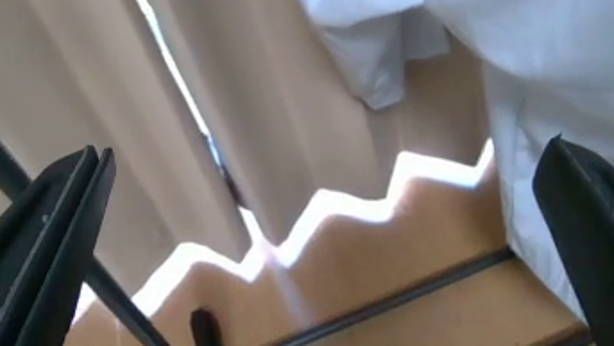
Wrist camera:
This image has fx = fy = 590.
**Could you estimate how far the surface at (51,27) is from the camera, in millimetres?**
Depth: 548 millimetres.

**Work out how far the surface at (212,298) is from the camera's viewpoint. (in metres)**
Roughly 0.899 metres from the viewpoint.

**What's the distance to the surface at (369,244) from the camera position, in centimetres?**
It's 90.6 centimetres away.

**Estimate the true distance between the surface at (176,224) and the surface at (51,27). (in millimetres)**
Around 332 millimetres, point to point.

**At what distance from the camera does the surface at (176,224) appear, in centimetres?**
79.6 centimetres, roughly.

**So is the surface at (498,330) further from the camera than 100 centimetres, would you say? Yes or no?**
No.

